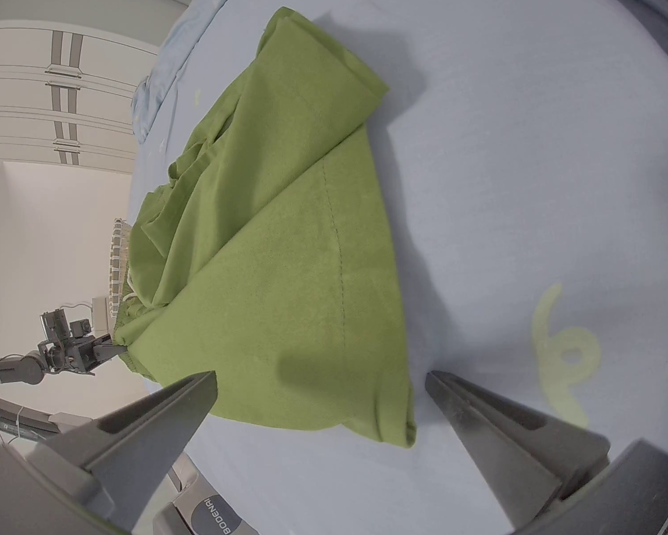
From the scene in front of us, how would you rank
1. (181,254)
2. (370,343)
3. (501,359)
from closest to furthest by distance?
(501,359) → (370,343) → (181,254)

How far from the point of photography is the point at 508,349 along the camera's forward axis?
6.1 cm

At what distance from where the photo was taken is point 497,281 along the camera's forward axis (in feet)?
0.213

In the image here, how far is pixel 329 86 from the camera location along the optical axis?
8.0 cm

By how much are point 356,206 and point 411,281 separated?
0.117 feet

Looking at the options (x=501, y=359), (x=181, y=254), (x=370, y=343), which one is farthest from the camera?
(x=181, y=254)

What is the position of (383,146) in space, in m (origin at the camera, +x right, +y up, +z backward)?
(0.021, 0.050, -0.089)

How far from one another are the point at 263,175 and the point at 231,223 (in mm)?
36

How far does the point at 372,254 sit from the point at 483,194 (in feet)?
0.146

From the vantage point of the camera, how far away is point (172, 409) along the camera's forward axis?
2.24 inches

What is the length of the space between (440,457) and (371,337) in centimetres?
5.7

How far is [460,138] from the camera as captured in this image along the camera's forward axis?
71mm

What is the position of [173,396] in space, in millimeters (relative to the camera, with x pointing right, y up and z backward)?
(-54, -44, -61)

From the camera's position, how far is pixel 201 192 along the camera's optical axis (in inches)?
5.51

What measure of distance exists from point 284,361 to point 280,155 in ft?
0.328

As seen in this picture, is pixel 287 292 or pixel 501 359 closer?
pixel 501 359

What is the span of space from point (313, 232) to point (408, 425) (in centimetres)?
8.8

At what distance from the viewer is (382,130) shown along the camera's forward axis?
89 millimetres

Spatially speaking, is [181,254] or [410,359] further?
[181,254]

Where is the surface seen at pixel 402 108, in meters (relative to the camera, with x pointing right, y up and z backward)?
(0.030, 0.066, -0.083)

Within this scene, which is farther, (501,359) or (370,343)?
(370,343)

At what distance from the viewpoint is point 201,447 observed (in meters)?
0.230

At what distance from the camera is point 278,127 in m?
0.094
